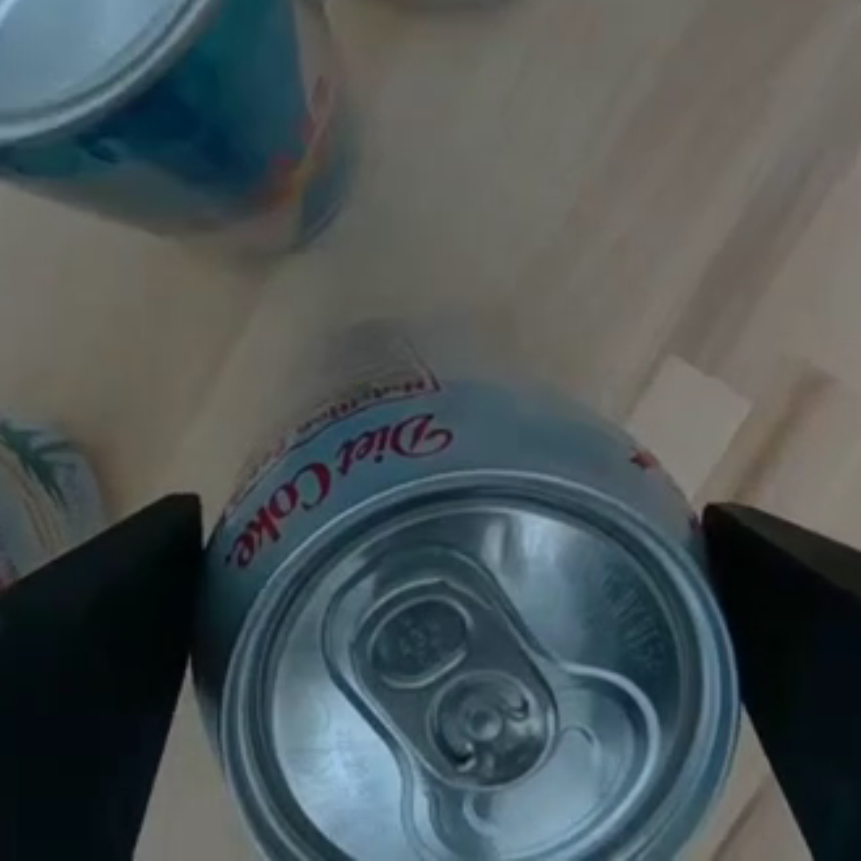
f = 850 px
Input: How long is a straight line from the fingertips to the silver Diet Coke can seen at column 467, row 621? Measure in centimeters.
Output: 2.0 cm.
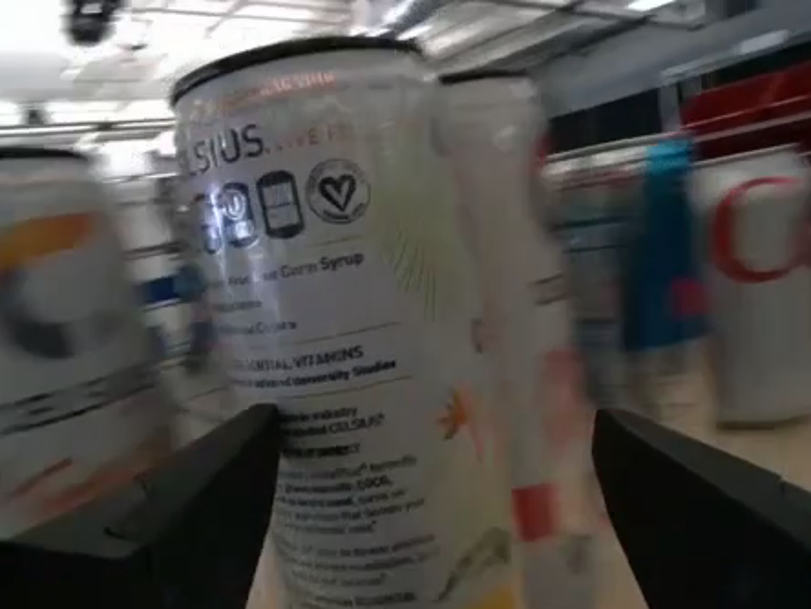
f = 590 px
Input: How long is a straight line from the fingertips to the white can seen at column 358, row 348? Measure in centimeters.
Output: 2.5 cm.
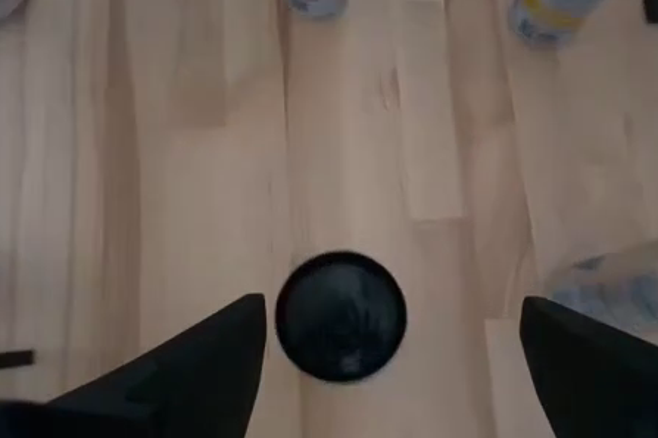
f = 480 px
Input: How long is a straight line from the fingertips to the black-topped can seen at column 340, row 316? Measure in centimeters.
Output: 9.1 cm.
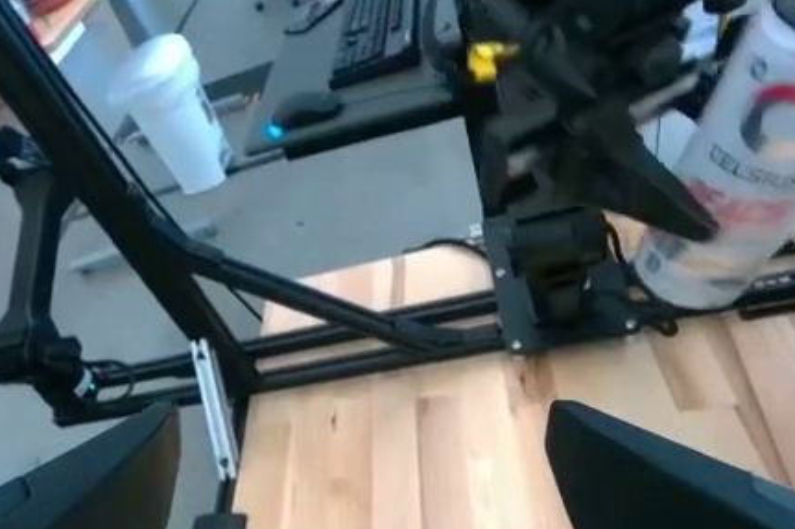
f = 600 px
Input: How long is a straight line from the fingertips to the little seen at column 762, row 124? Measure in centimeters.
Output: 20.6 cm.
